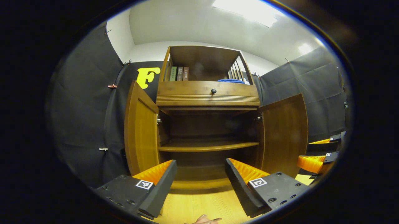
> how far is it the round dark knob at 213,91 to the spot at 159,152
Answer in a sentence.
In the real scene, the round dark knob at 213,91 and the spot at 159,152 are separated by 43.2 centimetres, point to point.
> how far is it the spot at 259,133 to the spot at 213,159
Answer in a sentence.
In the real scene, the spot at 259,133 and the spot at 213,159 are separated by 46.9 centimetres, point to point.
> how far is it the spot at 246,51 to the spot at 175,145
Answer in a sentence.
In the real scene, the spot at 246,51 and the spot at 175,145 are separated by 281.2 centimetres, point to point.
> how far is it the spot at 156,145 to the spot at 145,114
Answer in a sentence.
In the real scene, the spot at 156,145 and the spot at 145,114 are separated by 17.5 centimetres, point to point.
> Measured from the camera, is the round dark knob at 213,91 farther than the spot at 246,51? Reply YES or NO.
NO
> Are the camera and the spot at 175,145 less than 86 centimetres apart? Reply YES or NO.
YES
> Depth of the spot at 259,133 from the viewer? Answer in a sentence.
Judging by eye, the spot at 259,133 is 46.6 centimetres from the camera.
